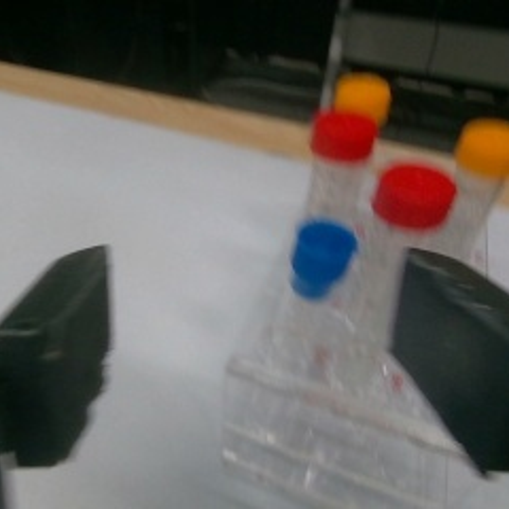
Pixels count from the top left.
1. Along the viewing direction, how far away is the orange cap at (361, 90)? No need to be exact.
I'd estimate 0.18 m.
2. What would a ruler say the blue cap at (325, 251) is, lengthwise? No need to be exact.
Roughly 0.02 m.
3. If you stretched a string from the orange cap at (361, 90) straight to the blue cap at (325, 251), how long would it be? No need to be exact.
roughly 0.10 m
